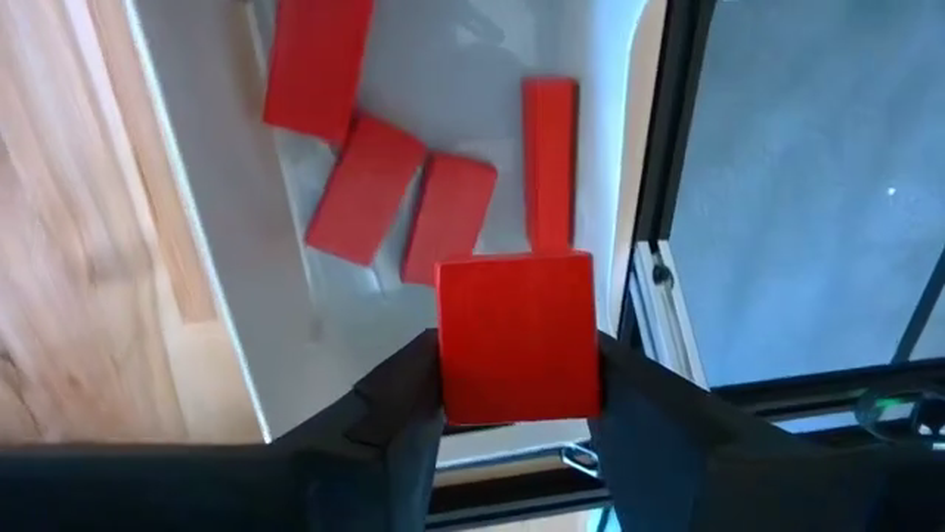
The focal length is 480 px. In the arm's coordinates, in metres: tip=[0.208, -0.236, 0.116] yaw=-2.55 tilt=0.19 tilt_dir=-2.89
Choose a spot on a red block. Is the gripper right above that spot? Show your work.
Red block: at (517, 333)
Spot straight below the gripper: (519, 354)
Offset right in the image ~ -0.006 m
Offset up in the image ~ 0.015 m
Image right, in the arm's axes = (cos(yaw), sin(yaw)) = (cos(-2.55), sin(-2.55)) = (-0.830, -0.558)
Image up, in the arm's axes = (-sin(yaw), cos(yaw)) = (0.558, -0.830)
Move = offset right * image right + offset up * image up = -0.006 * (-0.830, -0.558) + 0.015 * (0.558, -0.830) = (0.013, -0.009) m
Goal = tip + move = (0.208, -0.236) + (0.013, -0.009) = (0.221, -0.245) m
Distance to move = sqrt(0.013**2 + (-0.009)**2) = 0.016 m
Lined up (within 0.02 m)? 0.016 < 0.02, so yes
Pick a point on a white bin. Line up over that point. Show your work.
White bin: at (208, 222)
Spot straight below the gripper: (519, 354)
Offset right in the image ~ -0.079 m
Offset up in the image ~ 0.019 m
Image right, in the arm's axes = (cos(yaw), sin(yaw)) = (cos(-2.55), sin(-2.55)) = (-0.830, -0.558)
Image up, in the arm's axes = (-sin(yaw), cos(yaw)) = (0.558, -0.830)
Move = offset right * image right + offset up * image up = -0.079 * (-0.830, -0.558) + 0.019 * (0.558, -0.830) = (0.076, 0.028) m
Goal = tip + move = (0.208, -0.236) + (0.076, 0.028) = (0.284, -0.208) m
Distance to move = sqrt(0.076**2 + 0.028**2) = 0.081 m
Lined up already (within 0.02 m)? 0.081 >= 0.02, so no
